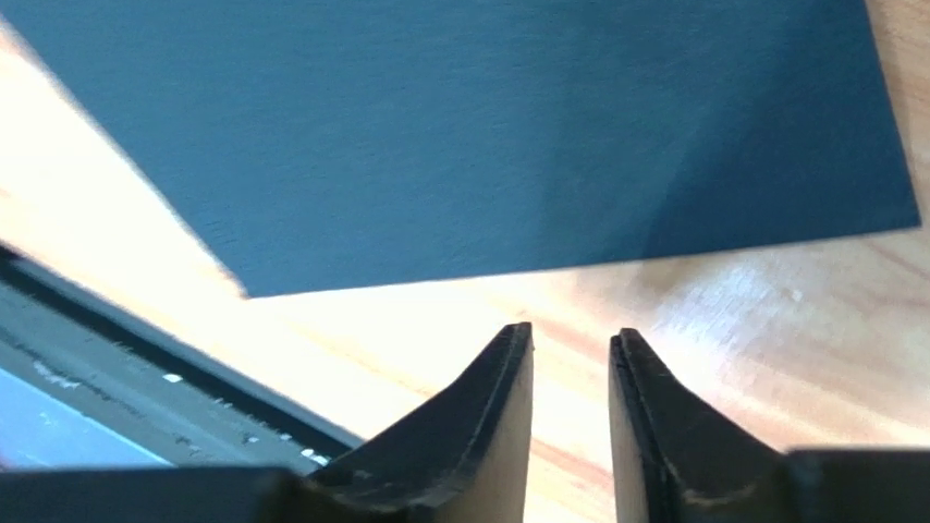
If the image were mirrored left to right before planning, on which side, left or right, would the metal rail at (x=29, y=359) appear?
Right.
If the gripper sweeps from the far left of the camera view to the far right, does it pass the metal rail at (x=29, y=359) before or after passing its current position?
Before.
